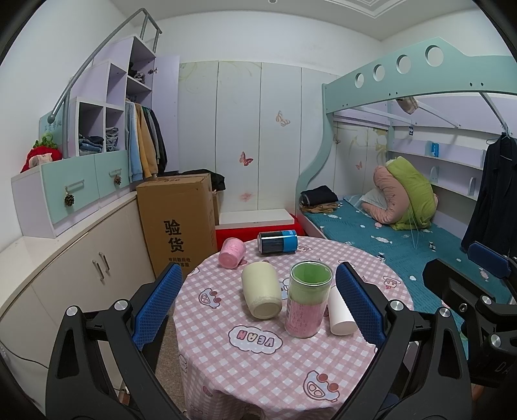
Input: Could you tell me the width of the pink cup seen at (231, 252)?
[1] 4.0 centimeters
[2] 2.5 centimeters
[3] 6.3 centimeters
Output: [3]
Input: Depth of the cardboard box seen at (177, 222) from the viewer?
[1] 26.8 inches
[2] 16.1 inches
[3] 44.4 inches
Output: [3]
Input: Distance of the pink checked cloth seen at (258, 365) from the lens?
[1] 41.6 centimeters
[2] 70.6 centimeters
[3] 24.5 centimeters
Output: [3]
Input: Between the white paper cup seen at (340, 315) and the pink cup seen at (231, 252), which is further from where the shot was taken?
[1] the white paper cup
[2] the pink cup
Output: [2]
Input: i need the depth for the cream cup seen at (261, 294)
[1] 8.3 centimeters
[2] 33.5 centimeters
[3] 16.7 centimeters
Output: [2]
